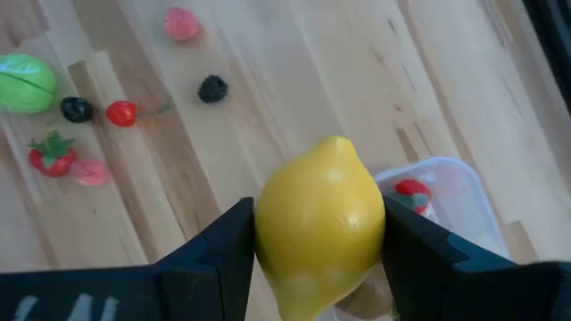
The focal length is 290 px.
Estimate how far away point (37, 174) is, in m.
0.286
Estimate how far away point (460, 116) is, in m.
0.258
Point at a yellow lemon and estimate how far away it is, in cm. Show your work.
Location: (319, 206)
Edges: (279, 169), (352, 289)
Size in pixels = √((352 − 279)² + (289 − 169)²) = 140 px
True size ≈ 4.3 cm
Depth = focal length × true size / size in pixels = 290 × 4.3 / 140 = 8.9 cm
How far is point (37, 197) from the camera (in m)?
0.287
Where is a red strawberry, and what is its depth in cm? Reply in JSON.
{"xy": [409, 187], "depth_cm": 23.5}
